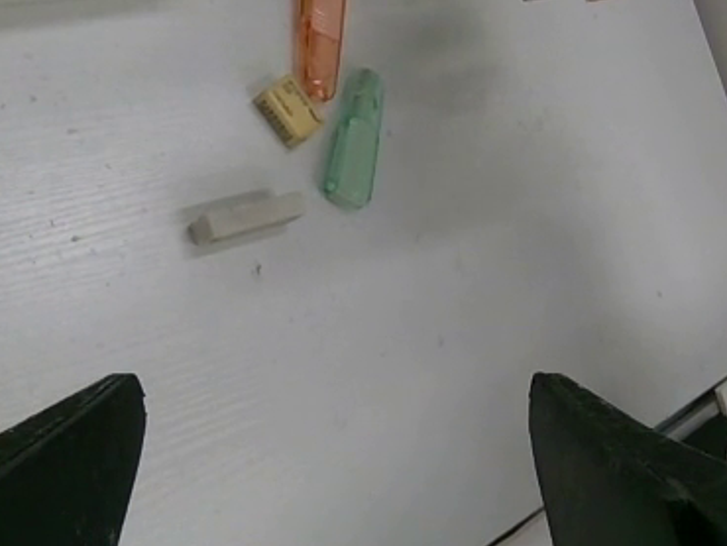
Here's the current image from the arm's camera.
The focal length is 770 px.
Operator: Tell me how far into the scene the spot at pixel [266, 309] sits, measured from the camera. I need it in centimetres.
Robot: 37.6 centimetres.
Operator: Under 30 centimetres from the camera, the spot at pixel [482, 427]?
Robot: No.
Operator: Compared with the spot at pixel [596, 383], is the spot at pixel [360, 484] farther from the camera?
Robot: No.
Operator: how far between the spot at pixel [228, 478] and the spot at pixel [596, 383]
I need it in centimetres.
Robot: 27.8 centimetres.
